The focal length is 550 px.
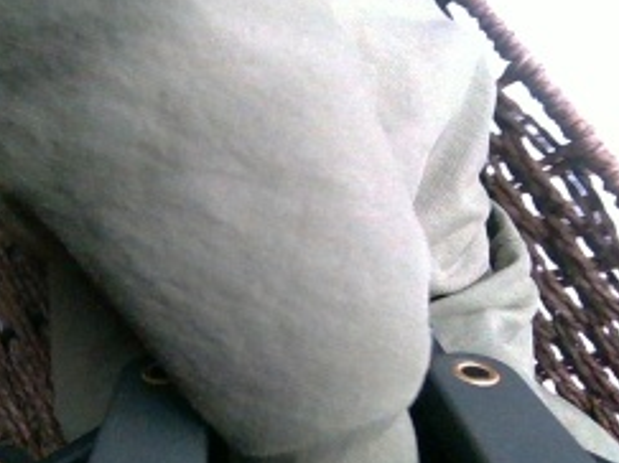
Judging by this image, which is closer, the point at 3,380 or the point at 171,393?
the point at 171,393

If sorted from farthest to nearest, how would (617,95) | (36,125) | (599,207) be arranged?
(617,95), (599,207), (36,125)

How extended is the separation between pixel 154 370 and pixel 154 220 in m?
0.027

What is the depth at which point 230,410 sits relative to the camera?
6.3 cm

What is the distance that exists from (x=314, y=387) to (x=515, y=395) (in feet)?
0.090

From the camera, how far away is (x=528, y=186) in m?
0.162

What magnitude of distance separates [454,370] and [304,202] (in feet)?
0.110

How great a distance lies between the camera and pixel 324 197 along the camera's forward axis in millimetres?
62

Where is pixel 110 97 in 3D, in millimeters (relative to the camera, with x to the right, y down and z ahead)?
(-21, -14, 57)

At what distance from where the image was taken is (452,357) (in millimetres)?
80

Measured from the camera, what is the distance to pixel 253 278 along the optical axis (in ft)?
0.197

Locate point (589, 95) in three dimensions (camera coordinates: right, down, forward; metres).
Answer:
(0.197, -0.097, 0.424)

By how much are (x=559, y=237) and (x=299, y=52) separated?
12.2 cm

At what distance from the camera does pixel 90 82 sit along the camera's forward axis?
57 mm

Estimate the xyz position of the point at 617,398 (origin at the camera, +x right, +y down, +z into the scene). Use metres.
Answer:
(0.090, 0.050, 0.174)

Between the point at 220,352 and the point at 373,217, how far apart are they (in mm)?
23

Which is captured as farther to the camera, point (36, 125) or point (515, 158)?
point (515, 158)

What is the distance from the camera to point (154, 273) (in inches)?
2.34

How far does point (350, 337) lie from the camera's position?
63 millimetres

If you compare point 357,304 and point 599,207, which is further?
point 599,207

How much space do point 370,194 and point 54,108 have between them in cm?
3.6

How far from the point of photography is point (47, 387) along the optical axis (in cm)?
16.2

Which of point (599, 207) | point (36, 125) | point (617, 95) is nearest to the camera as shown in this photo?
point (36, 125)
